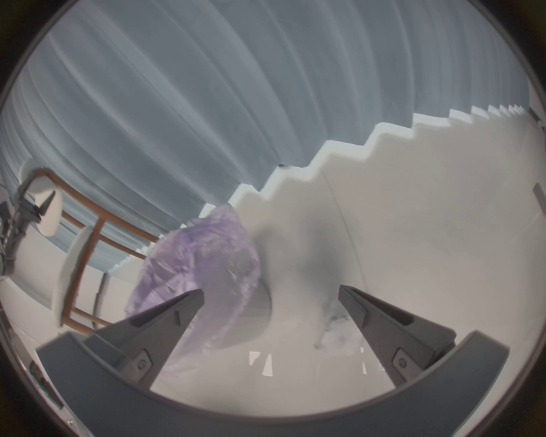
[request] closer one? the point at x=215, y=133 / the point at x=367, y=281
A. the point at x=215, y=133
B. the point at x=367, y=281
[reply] B.
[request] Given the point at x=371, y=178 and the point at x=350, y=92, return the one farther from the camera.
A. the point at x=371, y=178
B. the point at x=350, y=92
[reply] A.
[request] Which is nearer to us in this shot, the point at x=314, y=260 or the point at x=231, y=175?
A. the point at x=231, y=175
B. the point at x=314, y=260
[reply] B.
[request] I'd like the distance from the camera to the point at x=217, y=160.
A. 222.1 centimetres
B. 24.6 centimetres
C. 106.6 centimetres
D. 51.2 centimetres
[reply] D.
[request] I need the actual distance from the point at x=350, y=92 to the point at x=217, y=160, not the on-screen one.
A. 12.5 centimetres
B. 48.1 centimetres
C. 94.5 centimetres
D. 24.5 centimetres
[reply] B.
